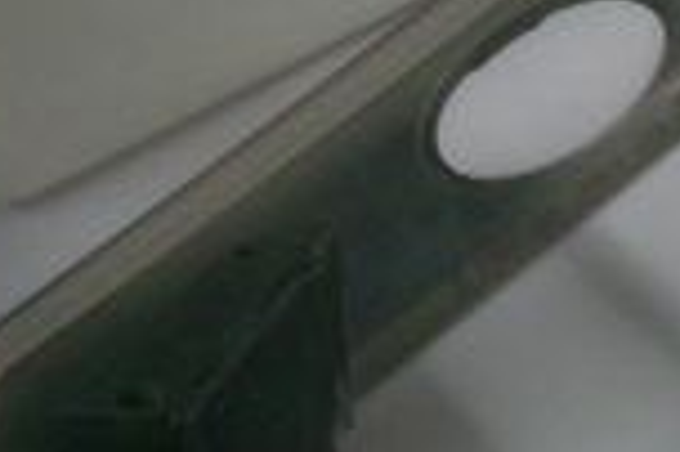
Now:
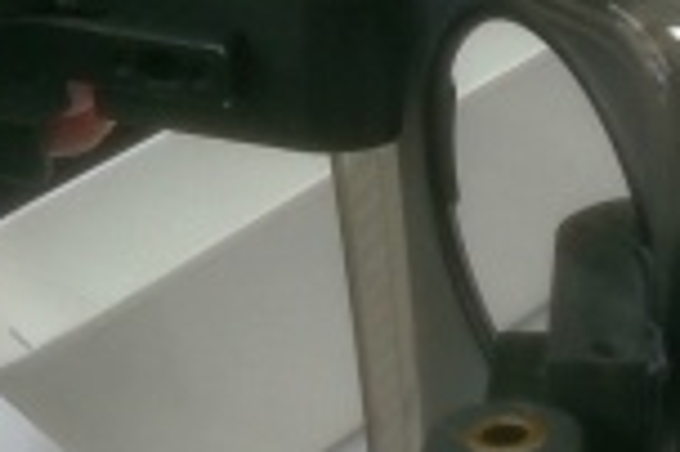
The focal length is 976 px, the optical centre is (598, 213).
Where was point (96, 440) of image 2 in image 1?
out of view
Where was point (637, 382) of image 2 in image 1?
on the gripper
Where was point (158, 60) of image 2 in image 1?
moved
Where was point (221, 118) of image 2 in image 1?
moved
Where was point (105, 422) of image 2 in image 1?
out of view
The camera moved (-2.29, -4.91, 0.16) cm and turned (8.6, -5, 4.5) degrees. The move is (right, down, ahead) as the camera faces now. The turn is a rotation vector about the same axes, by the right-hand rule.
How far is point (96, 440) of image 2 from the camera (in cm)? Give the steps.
In image 1: out of view, so can't triangulate
Depth by eye ~ 28.1 cm
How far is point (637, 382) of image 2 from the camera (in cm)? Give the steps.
In image 1: it moves with the camera, so can't triangulate
Depth by eye ~ 6.6 cm
